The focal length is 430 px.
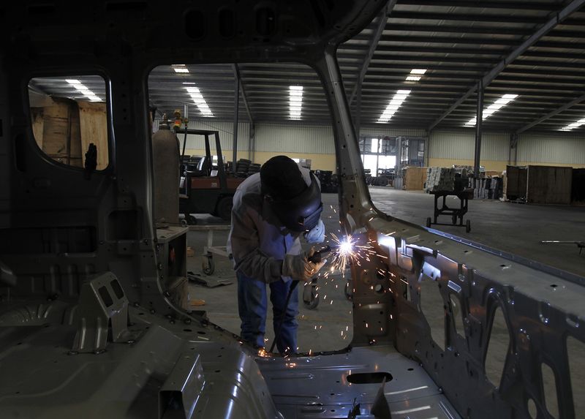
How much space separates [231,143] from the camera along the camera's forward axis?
27.0 metres

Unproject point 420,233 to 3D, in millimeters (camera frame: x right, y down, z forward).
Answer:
(547, 103, 1829)

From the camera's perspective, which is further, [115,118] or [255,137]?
[255,137]

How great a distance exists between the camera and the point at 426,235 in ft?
5.82

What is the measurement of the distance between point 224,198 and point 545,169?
1476 cm

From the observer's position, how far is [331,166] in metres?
28.6

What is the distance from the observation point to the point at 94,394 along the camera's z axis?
1085 mm

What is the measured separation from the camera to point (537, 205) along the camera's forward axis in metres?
18.1

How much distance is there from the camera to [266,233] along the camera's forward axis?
2.68 metres

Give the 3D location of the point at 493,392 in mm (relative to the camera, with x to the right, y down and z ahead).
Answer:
(598, 544, 1278)

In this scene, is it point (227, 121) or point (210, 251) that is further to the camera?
point (227, 121)

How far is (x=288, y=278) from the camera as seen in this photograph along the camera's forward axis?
2.80 metres

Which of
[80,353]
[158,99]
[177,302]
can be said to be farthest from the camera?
[158,99]

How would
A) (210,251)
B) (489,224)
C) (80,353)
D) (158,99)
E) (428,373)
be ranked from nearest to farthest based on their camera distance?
(80,353) < (428,373) < (210,251) < (489,224) < (158,99)

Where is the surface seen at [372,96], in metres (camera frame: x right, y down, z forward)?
(3.79, -5.33, 20.30)

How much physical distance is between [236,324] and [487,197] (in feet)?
68.0

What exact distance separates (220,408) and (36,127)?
8.14 feet

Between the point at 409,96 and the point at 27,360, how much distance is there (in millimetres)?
21112

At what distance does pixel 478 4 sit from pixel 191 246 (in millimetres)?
10719

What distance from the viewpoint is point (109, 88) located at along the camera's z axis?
2250mm

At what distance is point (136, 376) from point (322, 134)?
89.3ft

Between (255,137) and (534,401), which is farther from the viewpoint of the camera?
(255,137)

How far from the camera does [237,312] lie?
4340 millimetres
